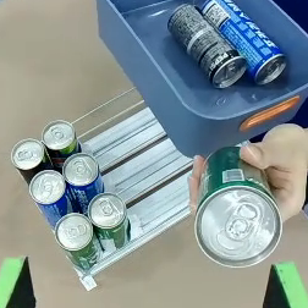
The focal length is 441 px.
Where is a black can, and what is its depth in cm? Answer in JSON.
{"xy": [201, 44], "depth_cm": 52.8}
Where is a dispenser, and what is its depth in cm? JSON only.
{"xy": [149, 164], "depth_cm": 76.7}
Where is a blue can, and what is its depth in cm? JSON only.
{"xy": [241, 39], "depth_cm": 53.1}
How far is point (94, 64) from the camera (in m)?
0.881
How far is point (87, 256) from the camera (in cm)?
60.3
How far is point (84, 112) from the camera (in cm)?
82.9
